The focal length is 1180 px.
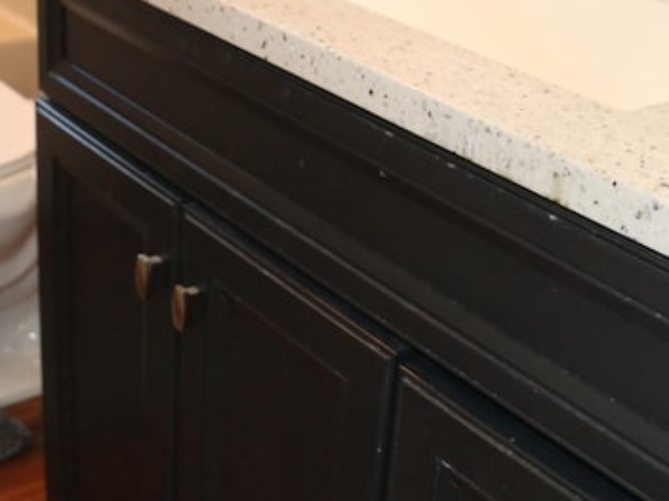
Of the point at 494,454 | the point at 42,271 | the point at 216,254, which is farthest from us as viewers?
the point at 42,271

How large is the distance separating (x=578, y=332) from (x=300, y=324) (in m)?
0.30

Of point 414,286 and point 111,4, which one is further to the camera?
point 111,4

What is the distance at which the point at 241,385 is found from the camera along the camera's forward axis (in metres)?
1.11

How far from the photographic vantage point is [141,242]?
1.21 meters

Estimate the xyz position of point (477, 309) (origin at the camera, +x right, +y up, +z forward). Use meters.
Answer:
(0.10, -0.04, 0.84)

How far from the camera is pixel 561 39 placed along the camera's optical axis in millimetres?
1243

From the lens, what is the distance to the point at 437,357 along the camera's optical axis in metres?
0.88

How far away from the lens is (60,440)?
148 cm

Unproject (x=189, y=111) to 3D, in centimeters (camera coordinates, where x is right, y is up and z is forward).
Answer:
(-13, 13, 109)

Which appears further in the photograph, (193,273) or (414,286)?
(193,273)

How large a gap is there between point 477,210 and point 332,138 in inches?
6.3

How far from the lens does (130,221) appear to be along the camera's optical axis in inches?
47.7

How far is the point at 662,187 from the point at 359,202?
281 mm

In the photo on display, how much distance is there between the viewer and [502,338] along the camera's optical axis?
822 millimetres

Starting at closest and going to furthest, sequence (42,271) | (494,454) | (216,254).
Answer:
(494,454), (216,254), (42,271)

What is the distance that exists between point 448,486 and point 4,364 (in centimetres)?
133

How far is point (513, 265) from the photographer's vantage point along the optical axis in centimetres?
80

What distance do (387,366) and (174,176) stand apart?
325 mm

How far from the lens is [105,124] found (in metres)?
1.21

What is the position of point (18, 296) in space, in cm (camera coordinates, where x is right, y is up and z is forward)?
(-55, -8, 207)

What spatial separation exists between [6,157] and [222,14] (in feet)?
2.77

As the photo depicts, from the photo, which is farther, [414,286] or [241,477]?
[241,477]
